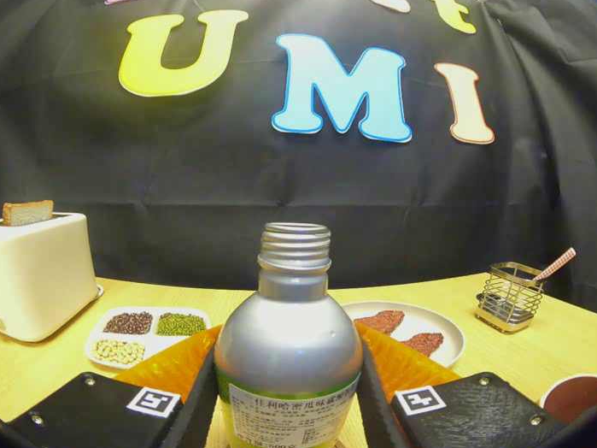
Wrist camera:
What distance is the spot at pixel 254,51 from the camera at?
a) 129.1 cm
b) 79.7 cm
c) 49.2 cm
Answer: c) 49.2 cm
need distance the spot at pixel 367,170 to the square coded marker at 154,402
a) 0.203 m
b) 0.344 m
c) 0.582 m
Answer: c) 0.582 m
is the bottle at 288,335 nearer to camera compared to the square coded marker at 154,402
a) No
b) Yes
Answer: a) No
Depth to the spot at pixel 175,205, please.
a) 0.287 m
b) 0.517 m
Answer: b) 0.517 m
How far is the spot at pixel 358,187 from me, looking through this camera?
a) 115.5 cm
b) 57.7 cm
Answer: b) 57.7 cm
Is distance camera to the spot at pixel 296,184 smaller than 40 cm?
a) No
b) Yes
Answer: a) No
